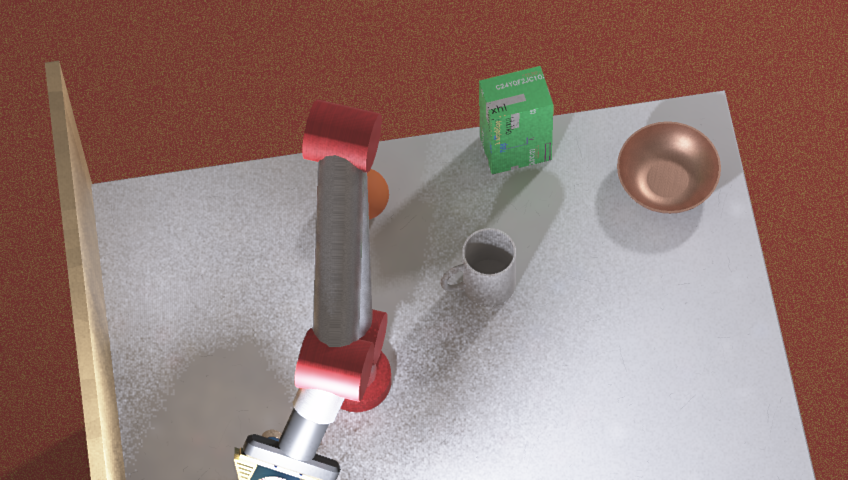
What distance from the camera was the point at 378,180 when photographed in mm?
4218

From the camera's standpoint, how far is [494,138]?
4194 mm

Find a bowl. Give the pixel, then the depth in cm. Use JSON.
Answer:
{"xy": [669, 167], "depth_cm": 428.5}

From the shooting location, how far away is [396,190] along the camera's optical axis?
4.283m

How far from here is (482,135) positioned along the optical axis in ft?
14.060

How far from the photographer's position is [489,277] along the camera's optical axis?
4.109 m

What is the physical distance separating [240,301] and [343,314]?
0.669m

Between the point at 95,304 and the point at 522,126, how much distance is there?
671mm

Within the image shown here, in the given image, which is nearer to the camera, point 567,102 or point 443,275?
point 443,275

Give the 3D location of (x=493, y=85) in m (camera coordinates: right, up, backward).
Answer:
(0.100, 0.222, -4.168)

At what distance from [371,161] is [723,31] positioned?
6.077 ft

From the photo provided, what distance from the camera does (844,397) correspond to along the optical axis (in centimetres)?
497.4

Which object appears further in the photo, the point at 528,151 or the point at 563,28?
the point at 563,28

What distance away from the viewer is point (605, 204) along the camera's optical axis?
426.4 centimetres

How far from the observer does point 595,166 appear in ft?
14.086

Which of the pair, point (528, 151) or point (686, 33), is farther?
point (686, 33)

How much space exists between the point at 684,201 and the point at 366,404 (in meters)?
0.567

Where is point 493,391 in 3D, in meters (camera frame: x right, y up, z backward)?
(0.099, -0.215, -4.133)
